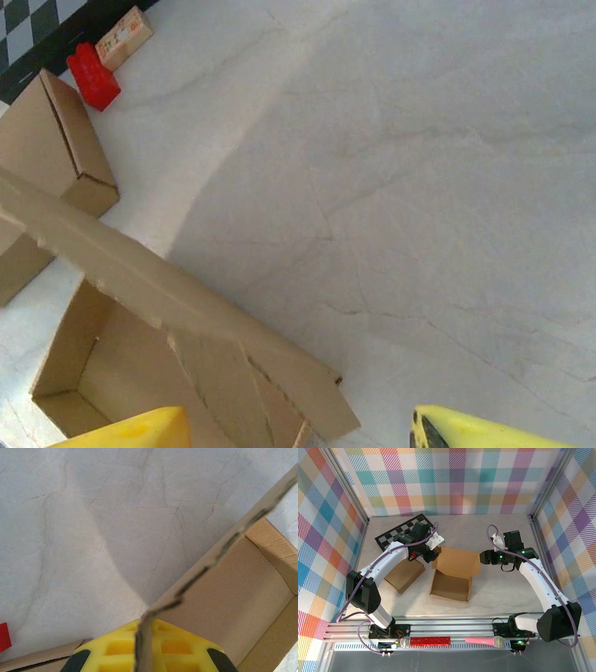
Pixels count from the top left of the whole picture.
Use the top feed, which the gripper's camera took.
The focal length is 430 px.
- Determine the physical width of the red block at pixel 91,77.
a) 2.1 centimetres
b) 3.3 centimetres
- b
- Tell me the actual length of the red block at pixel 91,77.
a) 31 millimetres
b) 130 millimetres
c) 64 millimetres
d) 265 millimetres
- c
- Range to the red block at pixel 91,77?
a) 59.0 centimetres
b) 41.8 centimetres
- b
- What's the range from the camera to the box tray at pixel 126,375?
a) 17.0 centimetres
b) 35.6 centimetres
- b
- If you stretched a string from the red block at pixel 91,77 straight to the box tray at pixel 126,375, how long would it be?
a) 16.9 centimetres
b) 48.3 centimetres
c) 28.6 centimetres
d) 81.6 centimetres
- c
